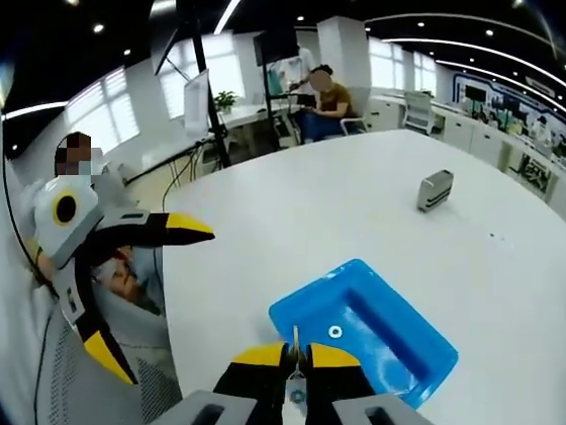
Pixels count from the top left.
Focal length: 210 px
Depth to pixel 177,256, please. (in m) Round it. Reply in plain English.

Pixel 177,256 lies at roughly 0.36 meters from the camera.

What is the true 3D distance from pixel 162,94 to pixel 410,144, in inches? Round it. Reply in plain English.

The direct distance between pixel 162,94 and pixel 410,144 works out to 148 inches.

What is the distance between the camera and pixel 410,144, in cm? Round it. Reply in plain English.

The estimated depth of pixel 410,144 from the camera is 73 centimeters.

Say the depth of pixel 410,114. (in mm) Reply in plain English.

Along the camera's viewing axis, pixel 410,114 is 2173 millimeters out.

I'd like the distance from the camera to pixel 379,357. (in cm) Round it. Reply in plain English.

The distance from the camera to pixel 379,357 is 17 centimeters.

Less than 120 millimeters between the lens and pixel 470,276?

no

